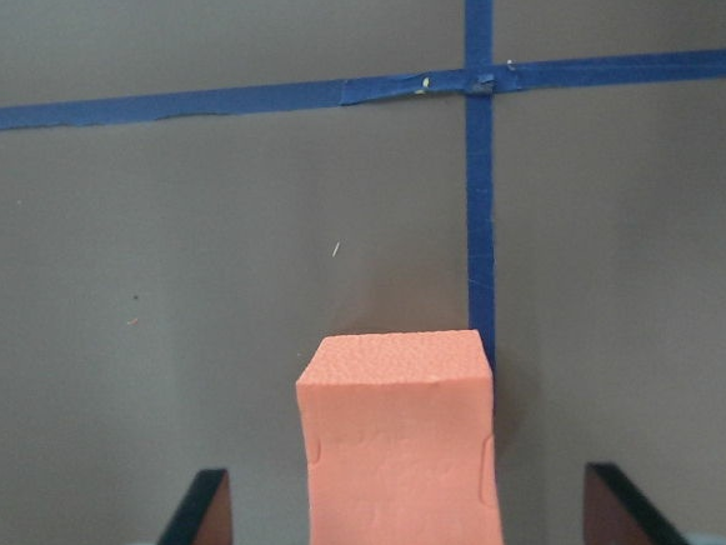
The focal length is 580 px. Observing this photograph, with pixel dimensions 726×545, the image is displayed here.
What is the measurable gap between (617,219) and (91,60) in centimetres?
20.4

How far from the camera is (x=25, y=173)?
22.6cm

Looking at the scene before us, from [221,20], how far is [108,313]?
121mm

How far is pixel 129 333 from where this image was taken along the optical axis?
0.23 metres

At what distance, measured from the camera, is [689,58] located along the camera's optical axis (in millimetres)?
200

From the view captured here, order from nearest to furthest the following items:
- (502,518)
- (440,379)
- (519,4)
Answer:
1. (440,379)
2. (519,4)
3. (502,518)

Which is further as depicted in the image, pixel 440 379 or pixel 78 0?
pixel 78 0

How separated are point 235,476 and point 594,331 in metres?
0.15

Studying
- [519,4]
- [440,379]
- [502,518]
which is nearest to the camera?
[440,379]

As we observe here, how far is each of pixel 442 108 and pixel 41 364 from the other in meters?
0.19

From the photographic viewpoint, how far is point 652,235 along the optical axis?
0.21 metres

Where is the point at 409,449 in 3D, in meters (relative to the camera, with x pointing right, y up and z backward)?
(0.013, -0.051, -0.167)

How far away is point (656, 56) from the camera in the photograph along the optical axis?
20.1 centimetres

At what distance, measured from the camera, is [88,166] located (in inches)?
8.81

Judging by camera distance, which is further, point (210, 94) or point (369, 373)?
point (210, 94)

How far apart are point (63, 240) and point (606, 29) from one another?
21.7cm

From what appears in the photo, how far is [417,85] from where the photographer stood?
8.22 inches

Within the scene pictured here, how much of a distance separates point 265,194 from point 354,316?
0.189 feet

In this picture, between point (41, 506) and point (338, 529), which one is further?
point (41, 506)

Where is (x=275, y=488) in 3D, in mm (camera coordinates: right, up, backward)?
(-36, -88, -237)

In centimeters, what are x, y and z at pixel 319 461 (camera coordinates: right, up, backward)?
(-1.3, -5.6, -17.1)

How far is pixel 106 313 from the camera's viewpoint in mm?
232

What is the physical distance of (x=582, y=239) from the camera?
0.21 m
